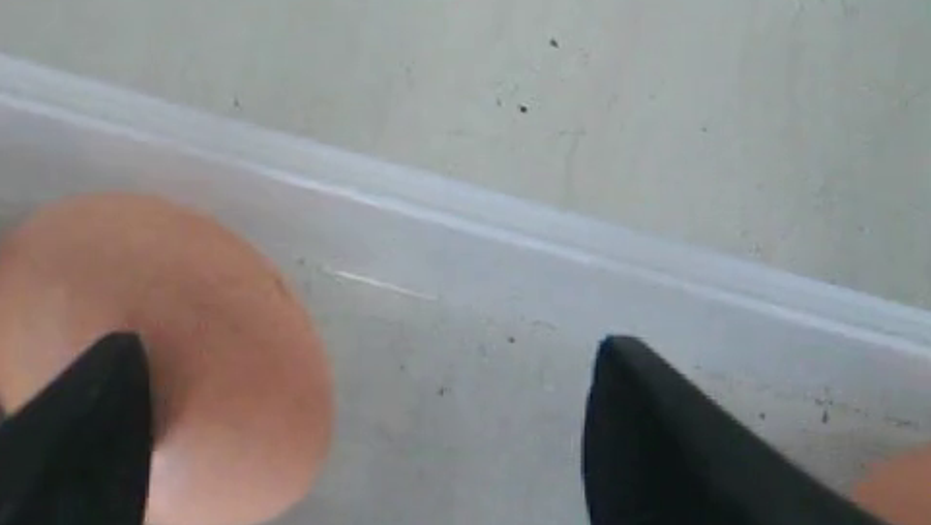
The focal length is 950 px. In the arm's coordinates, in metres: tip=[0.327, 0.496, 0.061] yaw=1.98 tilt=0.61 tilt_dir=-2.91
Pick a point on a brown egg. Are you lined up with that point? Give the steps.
Brown egg: at (190, 353)
Where the gripper would land if lowered vertically: (348, 399)
Offset right in the picture ≈ -0.024 m
Offset up in the picture ≈ 0.006 m
Picture right, in the arm's axes = (cos(yaw), sin(yaw)) = (cos(1.98), sin(1.98)) = (-0.398, 0.917)
Picture up, in the arm's axes = (-sin(yaw), cos(yaw)) = (-0.917, -0.398)
Move = offset right × picture right + offset up × picture up = -0.024 × (-0.398, 0.917) + 0.006 × (-0.917, -0.398) = (0.004, -0.024) m
Goal = tip + move = (0.327, 0.496) + (0.004, -0.024) = (0.331, 0.472) m
Length of the move = √(0.004² + (-0.024)²) = 0.024 m
Lined up (within 0.02 m)? 0.024 ≥ 0.02, so no
